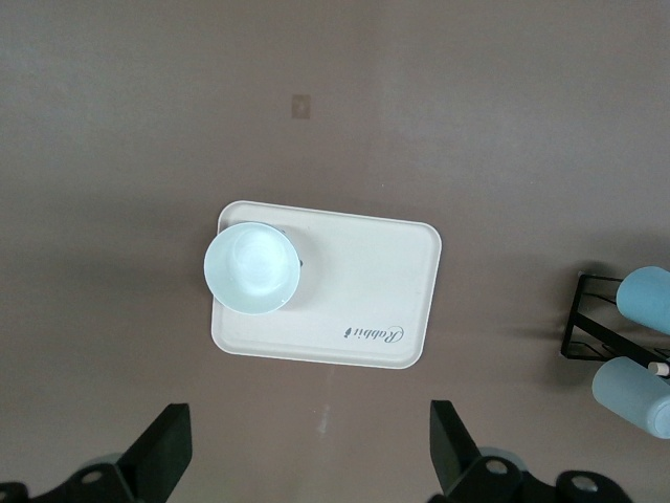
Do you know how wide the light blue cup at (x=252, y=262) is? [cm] ~11.9cm
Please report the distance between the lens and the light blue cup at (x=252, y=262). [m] ~0.548m
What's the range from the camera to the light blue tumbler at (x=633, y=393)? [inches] ~19.2in
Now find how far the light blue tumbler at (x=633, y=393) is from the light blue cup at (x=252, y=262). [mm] ~503mm
